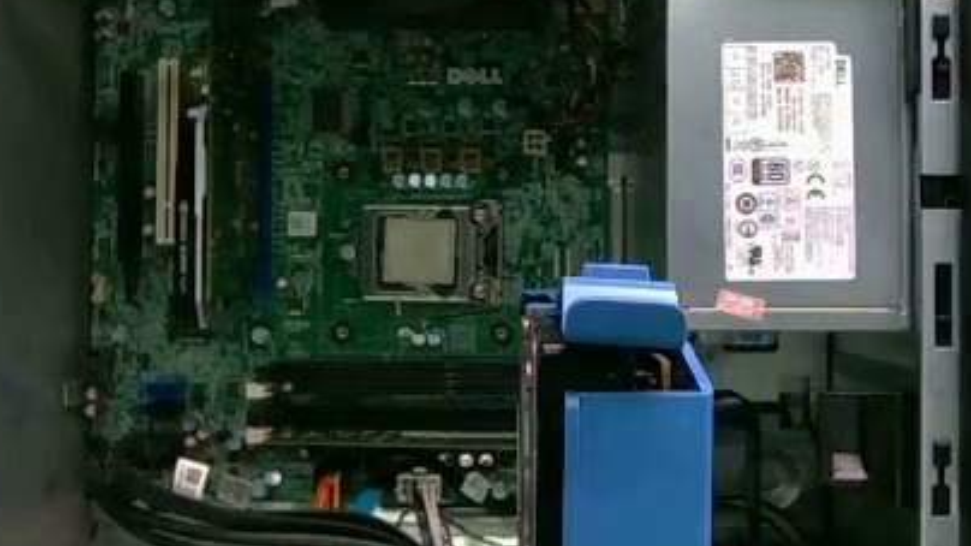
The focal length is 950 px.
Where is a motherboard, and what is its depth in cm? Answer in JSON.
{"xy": [330, 208], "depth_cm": 44.7}
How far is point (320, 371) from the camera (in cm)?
44.0
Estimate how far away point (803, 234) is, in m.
0.308
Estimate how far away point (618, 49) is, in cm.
45.2
